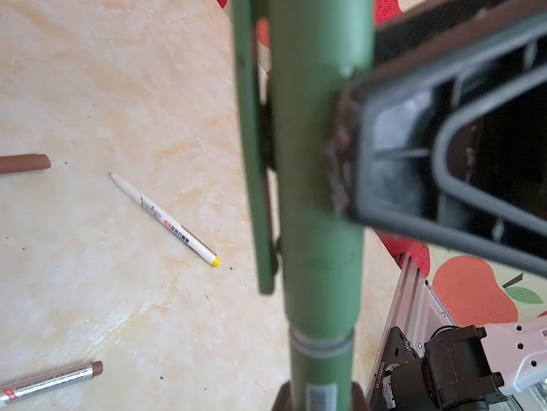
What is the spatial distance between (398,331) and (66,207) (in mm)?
469

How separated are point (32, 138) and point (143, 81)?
0.509 ft

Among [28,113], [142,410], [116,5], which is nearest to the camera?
[142,410]

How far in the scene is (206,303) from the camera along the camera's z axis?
366 millimetres

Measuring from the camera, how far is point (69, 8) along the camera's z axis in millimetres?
423

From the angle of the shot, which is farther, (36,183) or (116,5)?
(116,5)

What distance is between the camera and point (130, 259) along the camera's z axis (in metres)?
0.336

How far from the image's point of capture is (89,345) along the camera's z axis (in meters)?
0.286

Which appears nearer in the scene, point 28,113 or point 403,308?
point 28,113

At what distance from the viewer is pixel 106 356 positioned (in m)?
0.290

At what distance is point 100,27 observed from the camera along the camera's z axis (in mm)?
443

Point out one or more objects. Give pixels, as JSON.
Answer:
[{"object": "green cap", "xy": [313, 42]}]

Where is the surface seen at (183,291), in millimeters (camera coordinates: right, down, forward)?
(-81, 74, 356)

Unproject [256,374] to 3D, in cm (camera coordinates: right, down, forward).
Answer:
(-1.4, 15.4, 36.6)

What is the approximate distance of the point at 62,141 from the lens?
34.5cm

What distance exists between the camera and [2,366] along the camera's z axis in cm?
25.1

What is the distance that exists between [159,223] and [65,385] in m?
0.146

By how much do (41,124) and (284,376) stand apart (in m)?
0.317
